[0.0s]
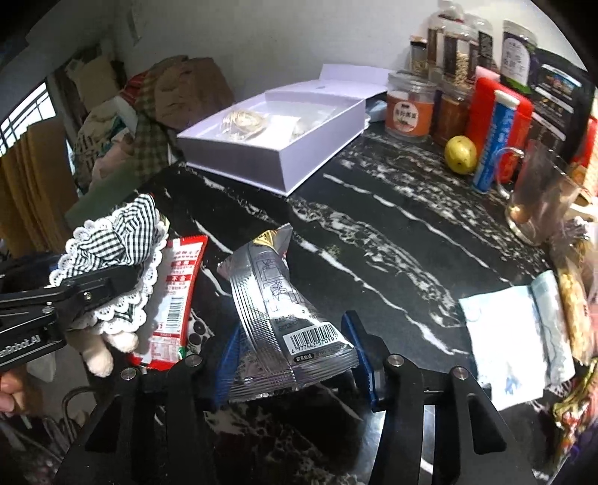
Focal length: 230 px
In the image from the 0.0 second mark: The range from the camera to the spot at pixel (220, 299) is 184 mm.
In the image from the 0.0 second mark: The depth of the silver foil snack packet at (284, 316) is 95 mm.
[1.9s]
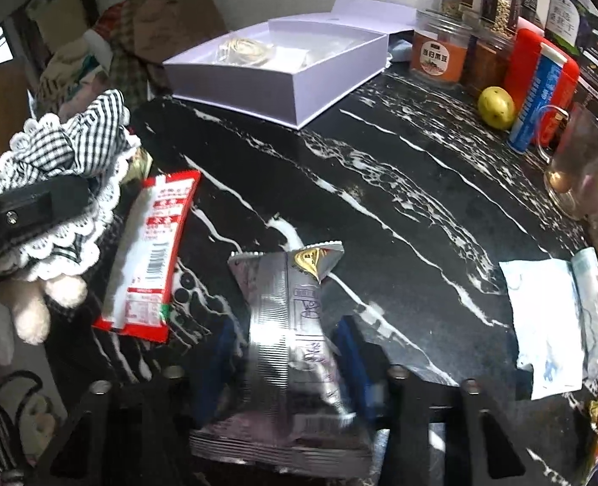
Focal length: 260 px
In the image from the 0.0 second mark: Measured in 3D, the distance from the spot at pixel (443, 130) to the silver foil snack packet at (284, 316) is 402 mm.
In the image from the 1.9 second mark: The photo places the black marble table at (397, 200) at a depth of 183 mm.
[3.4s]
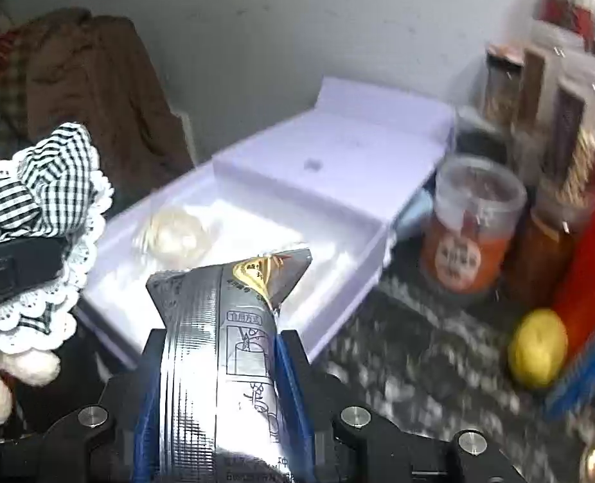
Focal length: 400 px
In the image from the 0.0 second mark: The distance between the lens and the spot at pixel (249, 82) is 731 mm.
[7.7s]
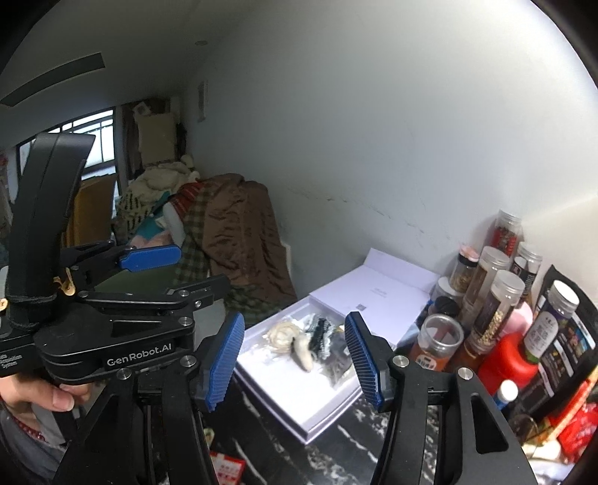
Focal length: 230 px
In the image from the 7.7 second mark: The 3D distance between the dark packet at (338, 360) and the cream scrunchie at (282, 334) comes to 127 mm.
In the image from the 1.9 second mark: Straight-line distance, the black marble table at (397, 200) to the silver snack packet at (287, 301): 125 mm.
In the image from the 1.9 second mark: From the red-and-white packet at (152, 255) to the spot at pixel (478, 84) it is 455 mm.
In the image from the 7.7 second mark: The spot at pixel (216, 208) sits 823 mm from the camera.
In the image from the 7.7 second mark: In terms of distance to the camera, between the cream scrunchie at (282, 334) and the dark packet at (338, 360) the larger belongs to the cream scrunchie.
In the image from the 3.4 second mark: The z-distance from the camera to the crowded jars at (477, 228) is 310 mm.
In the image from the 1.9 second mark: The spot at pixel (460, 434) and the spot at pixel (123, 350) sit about 181 mm from each other.
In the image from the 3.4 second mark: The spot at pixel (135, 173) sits 857 mm from the camera.
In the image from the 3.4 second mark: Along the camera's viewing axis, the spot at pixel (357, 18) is 519 mm out.
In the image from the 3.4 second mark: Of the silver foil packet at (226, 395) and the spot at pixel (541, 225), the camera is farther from the spot at pixel (541, 225).
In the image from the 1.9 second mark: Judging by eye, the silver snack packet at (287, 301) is 102 mm from the camera.
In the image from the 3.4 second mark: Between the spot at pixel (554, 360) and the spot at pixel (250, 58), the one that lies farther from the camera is the spot at pixel (250, 58).
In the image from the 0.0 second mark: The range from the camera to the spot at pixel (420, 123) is 289 mm.
